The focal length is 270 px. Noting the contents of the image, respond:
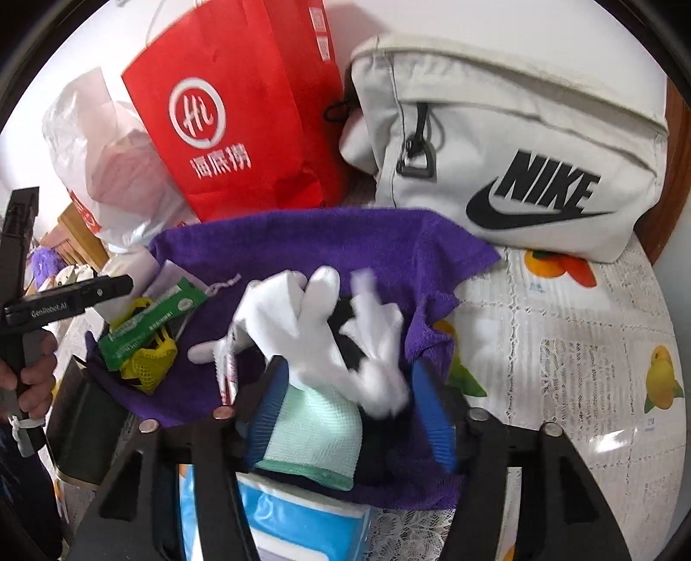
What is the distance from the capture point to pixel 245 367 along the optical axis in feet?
0.59

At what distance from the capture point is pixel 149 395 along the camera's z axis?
0.17 m

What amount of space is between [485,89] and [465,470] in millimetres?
220

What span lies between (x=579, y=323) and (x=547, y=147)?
14.0 centimetres

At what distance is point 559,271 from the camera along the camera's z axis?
19.0 centimetres

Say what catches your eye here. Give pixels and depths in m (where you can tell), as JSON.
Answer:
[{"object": "tablecloth", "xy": [583, 345]}, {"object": "beige Nike bag", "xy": [518, 143], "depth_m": 0.141}, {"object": "mint green cloth", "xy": [315, 436], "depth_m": 0.112}]

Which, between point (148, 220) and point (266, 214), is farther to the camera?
point (148, 220)

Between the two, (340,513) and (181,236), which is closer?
(340,513)

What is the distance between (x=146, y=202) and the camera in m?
0.29

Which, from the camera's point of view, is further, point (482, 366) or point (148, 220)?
point (148, 220)

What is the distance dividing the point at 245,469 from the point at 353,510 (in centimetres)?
5.0

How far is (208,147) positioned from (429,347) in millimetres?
286

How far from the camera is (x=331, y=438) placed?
11.1 cm

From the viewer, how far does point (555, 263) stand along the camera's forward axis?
0.643 feet

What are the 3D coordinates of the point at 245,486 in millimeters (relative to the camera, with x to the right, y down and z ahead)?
(-46, 84, 86)

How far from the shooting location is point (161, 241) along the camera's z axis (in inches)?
10.90

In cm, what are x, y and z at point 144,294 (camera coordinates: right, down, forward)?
(-23.0, 0.2, 22.9)

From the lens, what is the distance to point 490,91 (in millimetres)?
130
